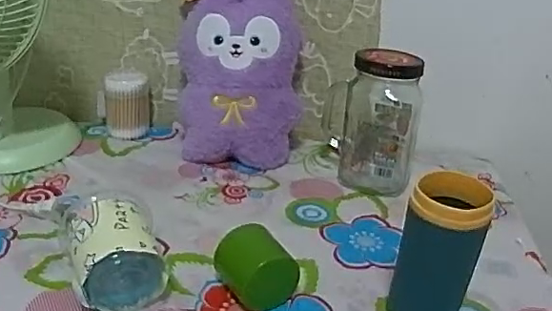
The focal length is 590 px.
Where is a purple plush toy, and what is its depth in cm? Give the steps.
Pixel: (242, 37)
Edges: (182, 69), (294, 69)
Size in the image = 294 - 182 = 112 px
Actual size: about 12.3 cm
Depth = focal length * actual size / size in the image = 590 * 12.3 / 112 = 64.8 cm
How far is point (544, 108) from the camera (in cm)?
65.6
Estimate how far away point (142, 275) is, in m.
0.412
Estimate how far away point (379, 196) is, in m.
0.594
